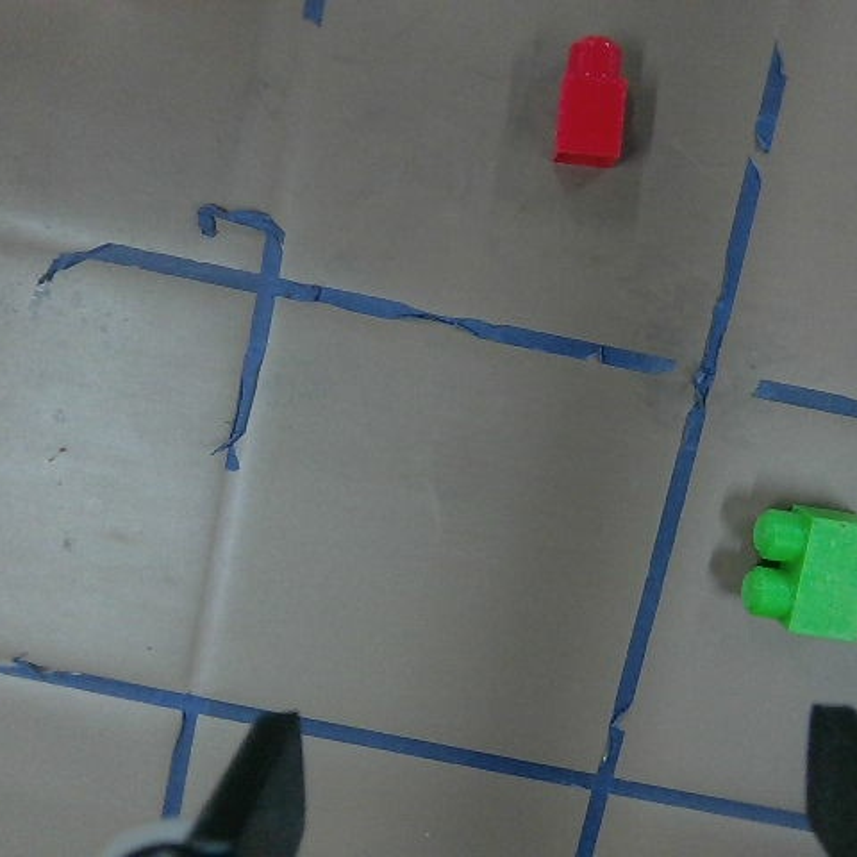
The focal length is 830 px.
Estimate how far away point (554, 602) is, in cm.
46.5
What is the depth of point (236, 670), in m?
0.47
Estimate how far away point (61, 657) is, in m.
0.47
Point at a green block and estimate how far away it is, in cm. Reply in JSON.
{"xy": [813, 579], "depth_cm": 42.5}
